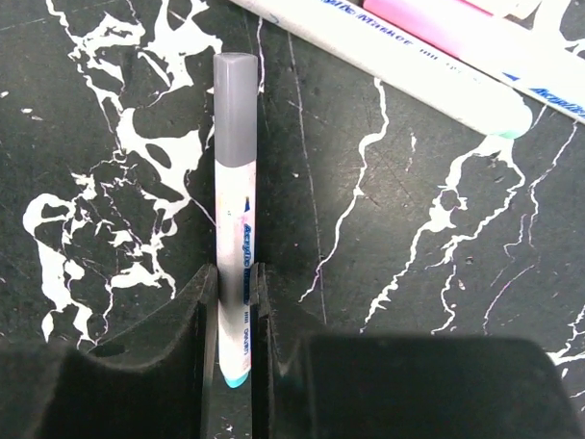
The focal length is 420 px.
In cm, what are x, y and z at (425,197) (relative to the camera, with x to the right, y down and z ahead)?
(4.2, -0.7, 13.8)

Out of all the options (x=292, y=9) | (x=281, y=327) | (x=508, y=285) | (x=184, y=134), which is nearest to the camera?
(x=281, y=327)

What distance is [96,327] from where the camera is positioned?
0.163m

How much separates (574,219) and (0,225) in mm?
197

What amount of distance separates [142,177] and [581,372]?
7.22 inches

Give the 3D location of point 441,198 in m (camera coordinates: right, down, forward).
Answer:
(0.047, -0.007, 0.138)

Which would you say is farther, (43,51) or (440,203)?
(440,203)

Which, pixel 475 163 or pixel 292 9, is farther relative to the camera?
pixel 475 163

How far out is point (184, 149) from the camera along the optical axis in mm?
130

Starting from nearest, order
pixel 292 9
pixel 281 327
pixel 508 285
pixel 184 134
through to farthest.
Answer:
pixel 281 327, pixel 292 9, pixel 184 134, pixel 508 285

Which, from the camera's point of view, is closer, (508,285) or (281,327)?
(281,327)

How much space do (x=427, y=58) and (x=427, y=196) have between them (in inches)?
1.74

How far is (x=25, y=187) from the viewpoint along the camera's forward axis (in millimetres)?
135

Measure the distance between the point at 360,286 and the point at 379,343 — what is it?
121 millimetres

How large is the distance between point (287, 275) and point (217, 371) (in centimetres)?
5.6

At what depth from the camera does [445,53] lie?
0.375ft

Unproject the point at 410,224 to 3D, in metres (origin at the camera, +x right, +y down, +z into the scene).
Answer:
(0.039, 0.002, 0.142)

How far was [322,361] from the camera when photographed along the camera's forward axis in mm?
33

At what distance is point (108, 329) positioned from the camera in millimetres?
163

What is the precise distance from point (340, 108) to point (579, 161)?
0.245 ft

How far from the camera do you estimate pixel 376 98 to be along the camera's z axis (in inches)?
4.87

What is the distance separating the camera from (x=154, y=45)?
4.56 inches

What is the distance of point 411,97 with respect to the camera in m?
0.123
